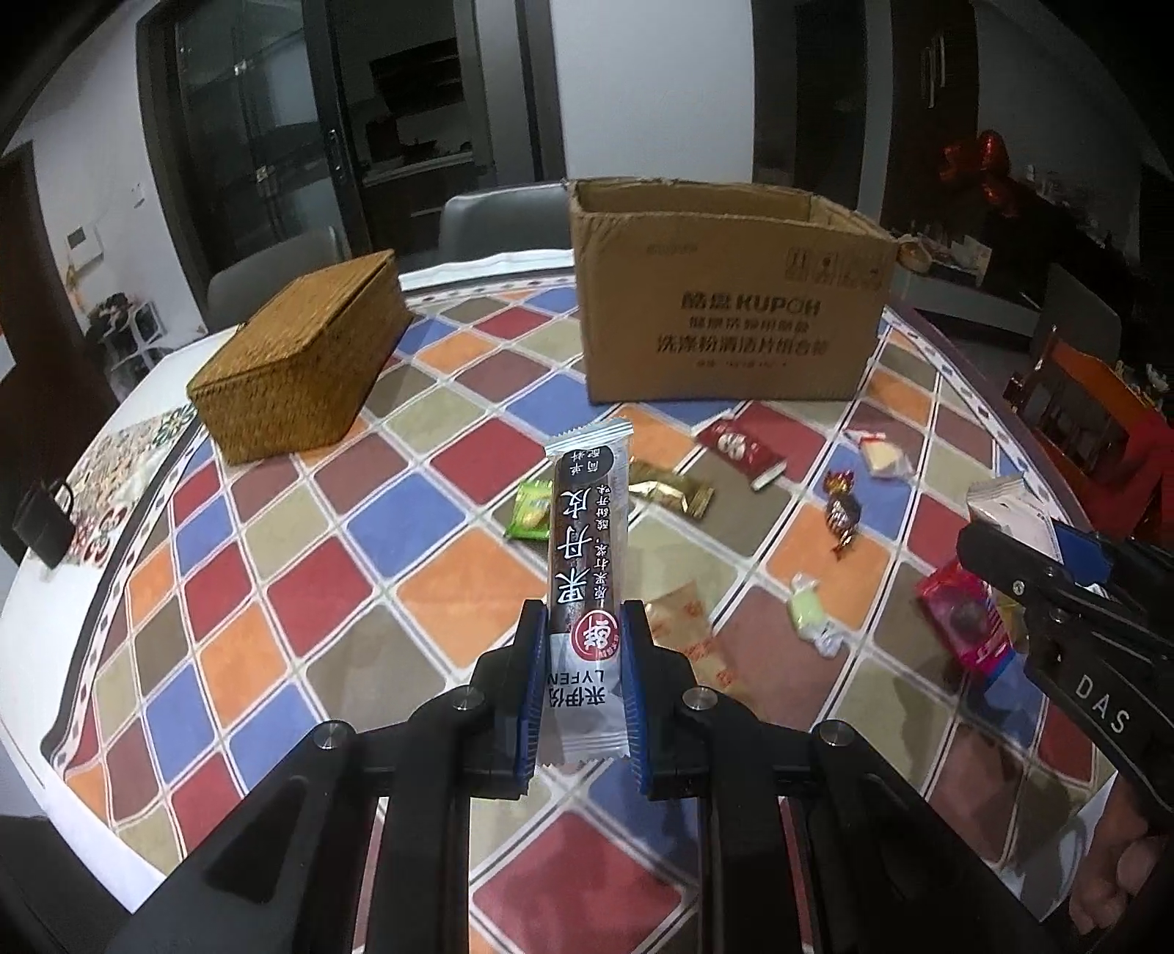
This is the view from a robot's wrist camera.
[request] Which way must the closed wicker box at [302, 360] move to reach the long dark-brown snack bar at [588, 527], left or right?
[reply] Right.
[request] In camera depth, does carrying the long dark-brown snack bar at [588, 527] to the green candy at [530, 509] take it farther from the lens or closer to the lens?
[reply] Farther.
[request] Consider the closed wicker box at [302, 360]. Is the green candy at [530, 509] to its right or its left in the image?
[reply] Right.
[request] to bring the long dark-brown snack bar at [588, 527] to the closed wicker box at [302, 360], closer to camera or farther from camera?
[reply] Farther.
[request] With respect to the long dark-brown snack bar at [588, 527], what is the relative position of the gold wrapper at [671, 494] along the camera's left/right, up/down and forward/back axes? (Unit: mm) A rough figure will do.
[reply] Right: 52 mm, up: 10 mm, forward: 139 mm.
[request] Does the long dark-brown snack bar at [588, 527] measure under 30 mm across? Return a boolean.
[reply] True
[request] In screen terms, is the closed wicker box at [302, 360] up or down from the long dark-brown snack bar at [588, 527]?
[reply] Up.
